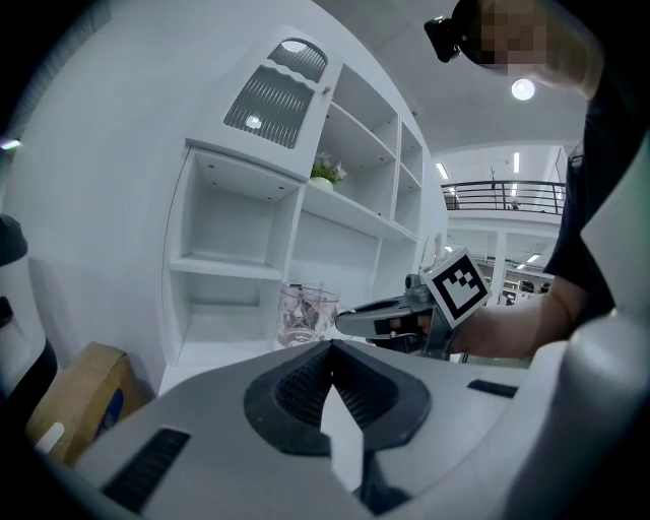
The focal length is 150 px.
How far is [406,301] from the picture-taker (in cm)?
18.9

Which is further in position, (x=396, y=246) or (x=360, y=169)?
(x=396, y=246)

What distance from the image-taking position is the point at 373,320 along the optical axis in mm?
174

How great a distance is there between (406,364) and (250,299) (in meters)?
0.61

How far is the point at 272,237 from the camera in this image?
0.51m

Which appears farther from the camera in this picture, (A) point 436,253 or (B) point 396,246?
(A) point 436,253

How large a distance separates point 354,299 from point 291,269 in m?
0.45

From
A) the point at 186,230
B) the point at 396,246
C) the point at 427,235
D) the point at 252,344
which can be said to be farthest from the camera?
the point at 427,235

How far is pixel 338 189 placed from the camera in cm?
71.8

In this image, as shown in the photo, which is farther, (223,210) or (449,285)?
(223,210)

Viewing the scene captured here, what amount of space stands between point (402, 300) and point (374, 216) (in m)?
0.42

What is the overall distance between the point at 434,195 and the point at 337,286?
1617 millimetres

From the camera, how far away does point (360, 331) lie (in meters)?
0.18

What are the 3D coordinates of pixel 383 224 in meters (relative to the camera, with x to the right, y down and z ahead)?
(0.242, -0.155, 0.626)

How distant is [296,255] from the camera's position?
657 millimetres

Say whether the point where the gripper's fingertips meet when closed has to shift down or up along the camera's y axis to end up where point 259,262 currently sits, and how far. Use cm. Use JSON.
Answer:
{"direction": "up", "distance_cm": 4.7}

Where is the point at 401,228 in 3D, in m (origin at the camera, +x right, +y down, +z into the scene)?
(0.347, -0.154, 0.664)

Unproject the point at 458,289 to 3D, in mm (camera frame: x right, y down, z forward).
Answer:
(138, 30, 130)

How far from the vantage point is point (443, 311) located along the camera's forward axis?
0.13m

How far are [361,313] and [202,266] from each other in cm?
31.6

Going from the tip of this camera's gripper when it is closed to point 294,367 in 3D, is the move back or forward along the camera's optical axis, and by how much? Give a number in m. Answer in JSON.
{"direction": "back", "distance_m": 0.043}

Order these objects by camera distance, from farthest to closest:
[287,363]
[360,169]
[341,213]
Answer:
[360,169]
[341,213]
[287,363]

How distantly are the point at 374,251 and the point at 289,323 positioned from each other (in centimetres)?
86.1

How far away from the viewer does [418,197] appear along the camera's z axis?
772 millimetres

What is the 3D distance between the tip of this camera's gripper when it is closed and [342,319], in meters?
0.09

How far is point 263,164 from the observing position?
300 millimetres

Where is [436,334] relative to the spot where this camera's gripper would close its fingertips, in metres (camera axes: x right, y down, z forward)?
(0.108, 0.025, 0.024)
